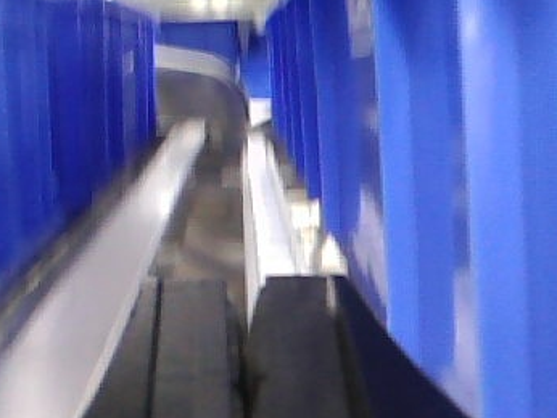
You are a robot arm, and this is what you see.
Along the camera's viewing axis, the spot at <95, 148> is 680mm out.
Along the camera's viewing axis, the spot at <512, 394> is 186mm out.
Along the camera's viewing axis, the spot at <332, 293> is 104mm out.
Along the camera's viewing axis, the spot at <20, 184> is 478mm out.
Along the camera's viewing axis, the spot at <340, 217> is 465mm out.
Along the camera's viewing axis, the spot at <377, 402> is 82mm out.
